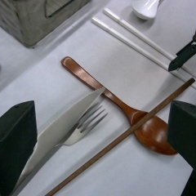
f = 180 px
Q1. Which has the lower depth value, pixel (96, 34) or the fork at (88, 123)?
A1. the fork at (88, 123)

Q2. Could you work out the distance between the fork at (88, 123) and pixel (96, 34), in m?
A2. around 0.141m

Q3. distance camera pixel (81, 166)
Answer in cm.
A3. around 19.7cm

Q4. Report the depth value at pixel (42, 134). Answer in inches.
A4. around 7.3in

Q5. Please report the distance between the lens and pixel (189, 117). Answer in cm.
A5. around 8.3cm

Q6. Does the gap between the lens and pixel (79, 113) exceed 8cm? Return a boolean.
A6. true

